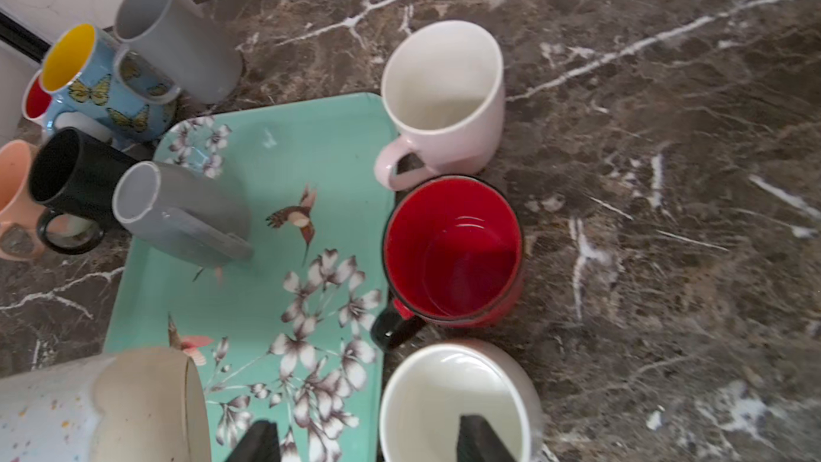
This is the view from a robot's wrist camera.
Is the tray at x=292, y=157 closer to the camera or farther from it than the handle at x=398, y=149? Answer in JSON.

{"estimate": "farther"}

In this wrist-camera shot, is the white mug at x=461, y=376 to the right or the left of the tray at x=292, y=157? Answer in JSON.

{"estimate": "right"}

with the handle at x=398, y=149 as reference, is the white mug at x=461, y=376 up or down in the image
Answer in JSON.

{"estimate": "down"}

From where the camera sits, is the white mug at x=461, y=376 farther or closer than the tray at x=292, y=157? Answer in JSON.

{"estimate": "closer"}

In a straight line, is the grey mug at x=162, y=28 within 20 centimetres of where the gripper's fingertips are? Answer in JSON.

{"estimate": false}

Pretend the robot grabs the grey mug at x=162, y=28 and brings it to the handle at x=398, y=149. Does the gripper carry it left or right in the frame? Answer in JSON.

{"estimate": "right"}

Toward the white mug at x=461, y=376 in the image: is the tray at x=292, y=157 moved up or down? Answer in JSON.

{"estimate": "down"}

